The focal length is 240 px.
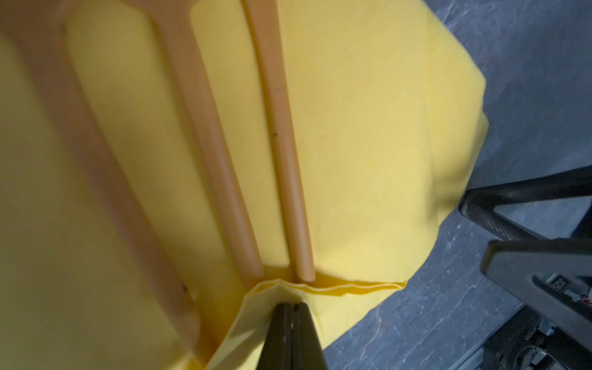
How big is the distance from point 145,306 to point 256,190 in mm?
49

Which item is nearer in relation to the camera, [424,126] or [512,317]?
[424,126]

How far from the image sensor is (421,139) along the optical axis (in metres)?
0.106

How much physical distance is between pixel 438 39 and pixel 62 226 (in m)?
0.137

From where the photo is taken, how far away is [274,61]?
0.070 meters

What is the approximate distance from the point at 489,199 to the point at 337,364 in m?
0.119

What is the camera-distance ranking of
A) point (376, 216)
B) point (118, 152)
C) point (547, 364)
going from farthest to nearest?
point (547, 364) > point (376, 216) > point (118, 152)

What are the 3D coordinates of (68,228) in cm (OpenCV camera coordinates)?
(-5.9, 1.1, 6.1)

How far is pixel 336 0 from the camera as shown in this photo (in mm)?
74

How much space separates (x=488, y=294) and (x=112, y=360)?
0.248 meters

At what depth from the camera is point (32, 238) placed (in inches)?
2.33

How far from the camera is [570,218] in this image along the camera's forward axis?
0.230 meters

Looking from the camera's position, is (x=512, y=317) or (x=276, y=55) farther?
(x=512, y=317)

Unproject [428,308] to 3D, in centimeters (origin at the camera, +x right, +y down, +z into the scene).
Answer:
(8.8, 7.6, 16.3)

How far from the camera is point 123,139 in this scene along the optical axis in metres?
0.060

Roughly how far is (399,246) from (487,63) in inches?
3.67

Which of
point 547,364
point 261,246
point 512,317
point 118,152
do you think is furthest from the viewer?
point 547,364

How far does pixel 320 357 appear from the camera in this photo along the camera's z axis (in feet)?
0.224

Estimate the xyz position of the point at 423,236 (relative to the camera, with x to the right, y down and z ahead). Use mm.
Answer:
(65, 25, 126)

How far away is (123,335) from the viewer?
0.076 m

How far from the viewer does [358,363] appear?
0.479 ft

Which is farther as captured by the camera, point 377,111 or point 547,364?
point 547,364

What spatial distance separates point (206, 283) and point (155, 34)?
7.1 centimetres
